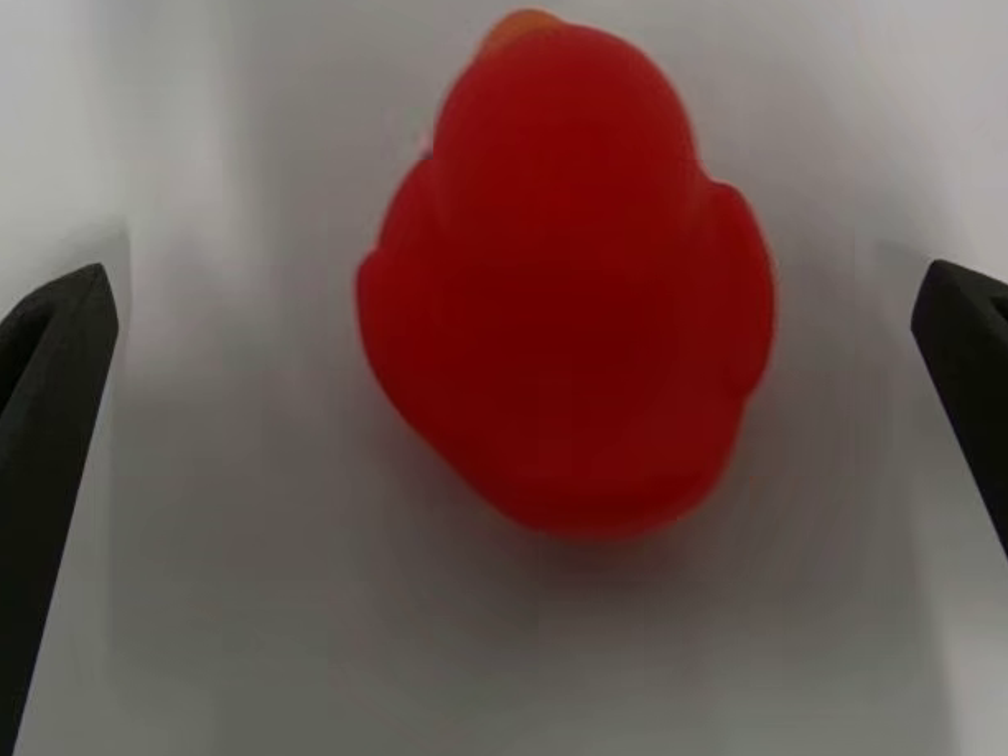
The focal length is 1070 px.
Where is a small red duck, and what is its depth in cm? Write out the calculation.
Pixel: (569, 292)
Opposite edges: (475, 488), (680, 104)
Apparent size = √((680 - 475)² + (488 - 104)²) = 435 px
Real size ≈ 4.4 cm
Distance = focal length · real size / apparent size = 1070 · 4.4 / 435 = 10.8 cm
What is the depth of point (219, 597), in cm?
12.7
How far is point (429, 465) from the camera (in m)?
0.131
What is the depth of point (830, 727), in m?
0.123
